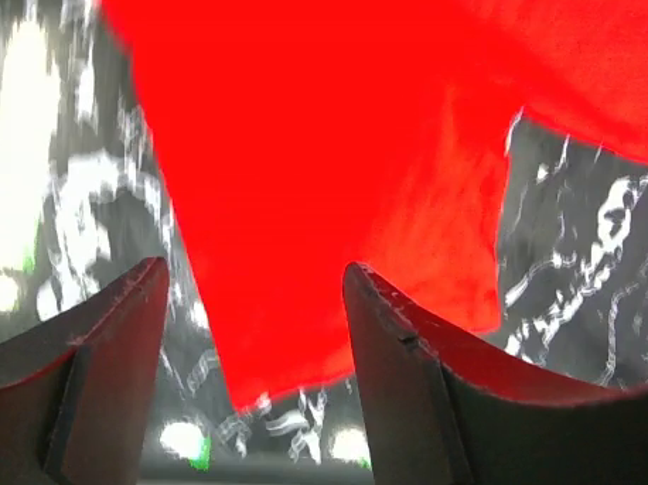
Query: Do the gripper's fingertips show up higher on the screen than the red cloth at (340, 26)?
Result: no
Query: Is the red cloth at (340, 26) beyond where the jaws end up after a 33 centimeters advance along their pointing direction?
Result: no
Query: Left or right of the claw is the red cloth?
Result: right
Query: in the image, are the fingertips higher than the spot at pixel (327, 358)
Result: yes
